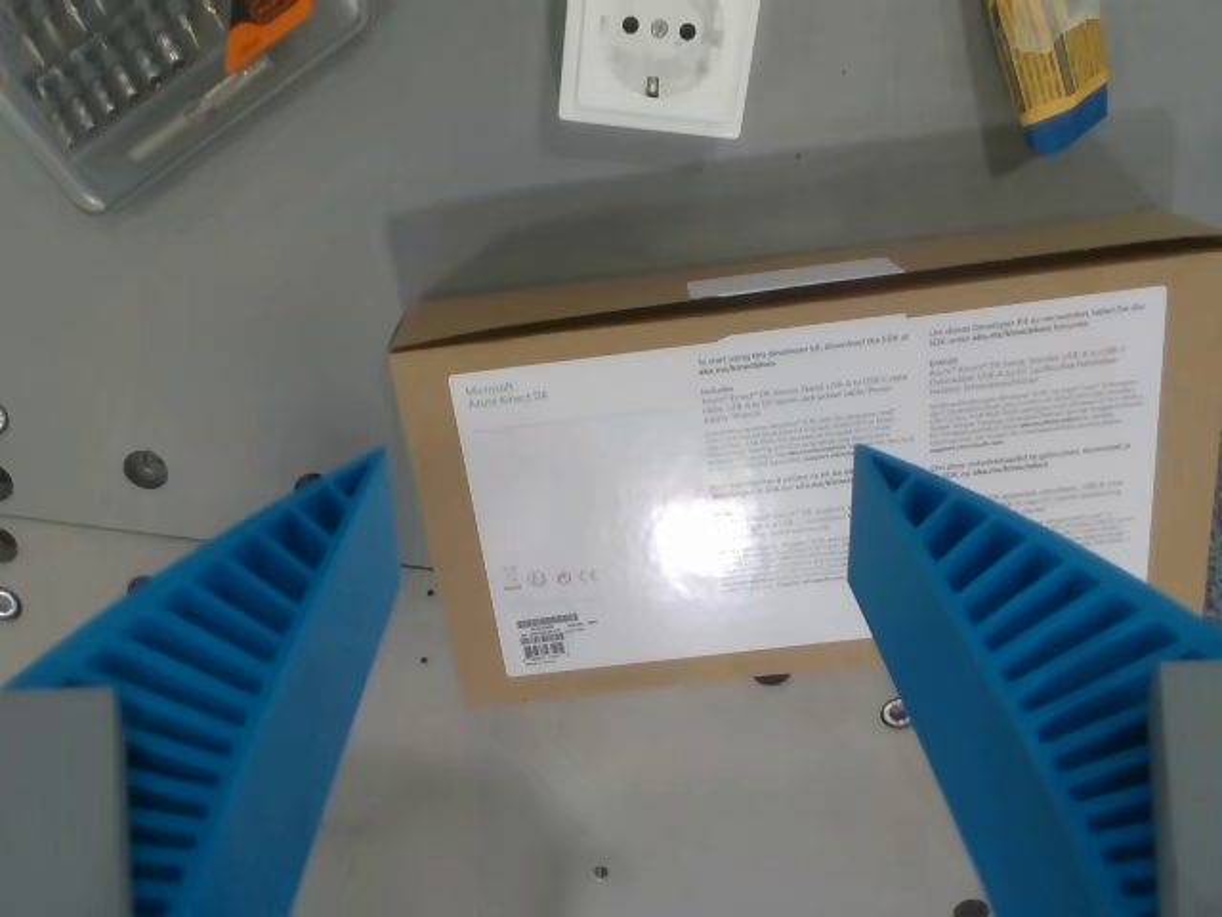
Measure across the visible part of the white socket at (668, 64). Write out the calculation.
Actual size ≈ 6.1 cm
Endpoints: (561, 57), (750, 70)
Apparent size = √((750 − 561)² + (70 − 57)²) = 189 px
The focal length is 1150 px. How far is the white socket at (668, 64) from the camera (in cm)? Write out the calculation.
Distance = focal length × actual size / apparent size = 1150 × 6.1 / 189 = 37.1 cm
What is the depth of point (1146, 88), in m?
0.424
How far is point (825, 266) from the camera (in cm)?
41.7
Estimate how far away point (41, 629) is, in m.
0.522
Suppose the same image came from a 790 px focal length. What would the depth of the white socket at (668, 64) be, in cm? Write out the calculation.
Distance = focal length × actual size / apparent size = 790 × 6.1 / 189 = 25.5 cm
